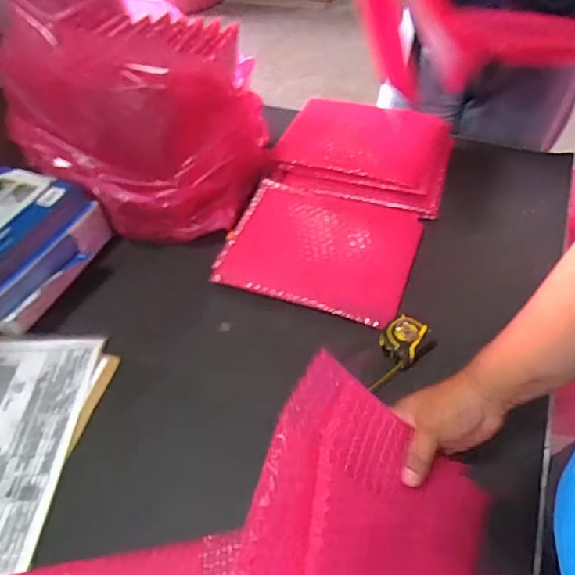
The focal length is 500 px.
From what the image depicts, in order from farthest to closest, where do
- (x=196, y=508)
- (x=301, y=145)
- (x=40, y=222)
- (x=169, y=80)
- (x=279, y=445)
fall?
(x=301, y=145)
(x=40, y=222)
(x=169, y=80)
(x=196, y=508)
(x=279, y=445)

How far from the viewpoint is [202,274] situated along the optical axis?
2.442 ft

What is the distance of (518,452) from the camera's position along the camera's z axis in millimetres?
509

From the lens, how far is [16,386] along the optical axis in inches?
25.42

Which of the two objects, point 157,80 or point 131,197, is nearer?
point 157,80

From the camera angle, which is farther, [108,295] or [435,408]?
[108,295]

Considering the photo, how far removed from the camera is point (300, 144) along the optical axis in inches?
37.30

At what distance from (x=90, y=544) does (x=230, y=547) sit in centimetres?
13.7

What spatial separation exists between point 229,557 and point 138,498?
11.5 cm

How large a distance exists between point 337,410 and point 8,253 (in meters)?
0.491

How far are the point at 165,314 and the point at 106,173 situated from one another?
8.48 inches

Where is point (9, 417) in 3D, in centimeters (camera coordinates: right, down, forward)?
(-32.7, 15.3, 62.1)

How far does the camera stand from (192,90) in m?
0.617

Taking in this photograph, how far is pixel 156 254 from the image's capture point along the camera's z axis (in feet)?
2.570

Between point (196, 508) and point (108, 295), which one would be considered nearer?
point (196, 508)

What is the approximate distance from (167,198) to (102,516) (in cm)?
40.5

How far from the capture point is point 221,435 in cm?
58.4

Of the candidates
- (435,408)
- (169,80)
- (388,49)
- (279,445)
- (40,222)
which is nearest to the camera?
(279,445)

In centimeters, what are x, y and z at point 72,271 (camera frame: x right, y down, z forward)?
(-29.4, -2.4, 70.4)

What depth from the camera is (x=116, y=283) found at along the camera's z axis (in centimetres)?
74.5

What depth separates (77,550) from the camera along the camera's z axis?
51.0 cm

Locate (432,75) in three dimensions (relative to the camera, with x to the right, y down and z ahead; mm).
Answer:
(264, -386, 874)

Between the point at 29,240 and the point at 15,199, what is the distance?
2.86 inches
